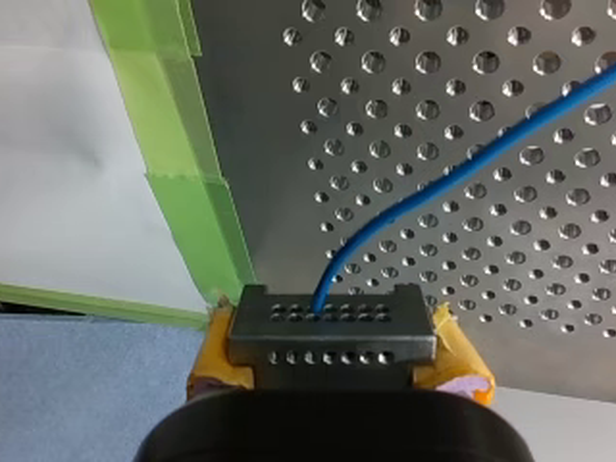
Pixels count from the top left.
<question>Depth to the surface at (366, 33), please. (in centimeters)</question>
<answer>21.3</answer>
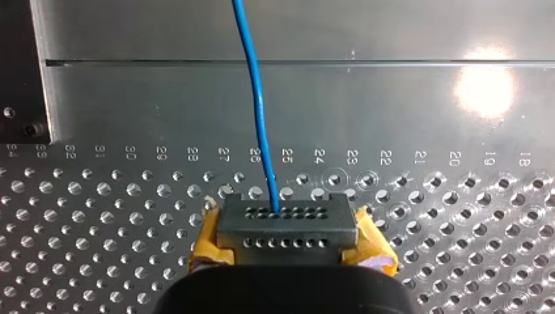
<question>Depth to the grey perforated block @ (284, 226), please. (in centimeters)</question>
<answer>11.6</answer>
